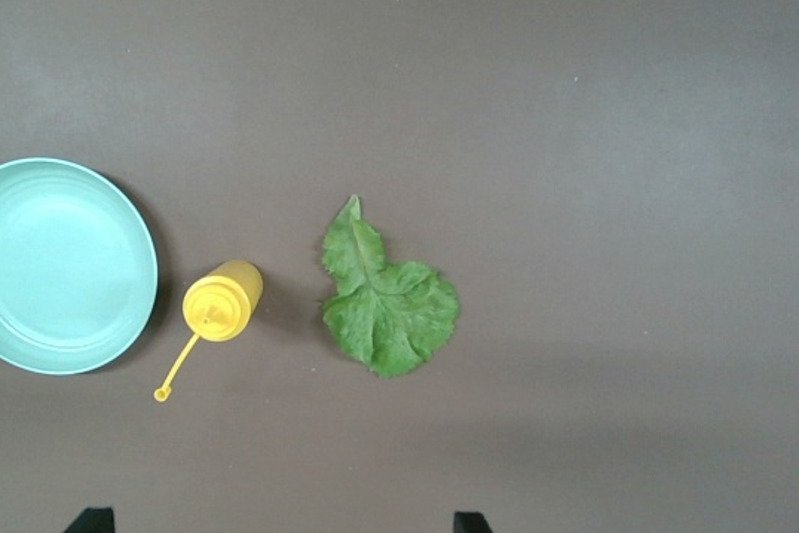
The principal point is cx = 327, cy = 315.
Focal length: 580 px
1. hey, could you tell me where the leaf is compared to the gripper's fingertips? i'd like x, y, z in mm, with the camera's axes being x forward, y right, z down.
[372, 66, -78]
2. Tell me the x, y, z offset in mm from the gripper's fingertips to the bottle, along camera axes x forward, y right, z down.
[233, -62, -68]
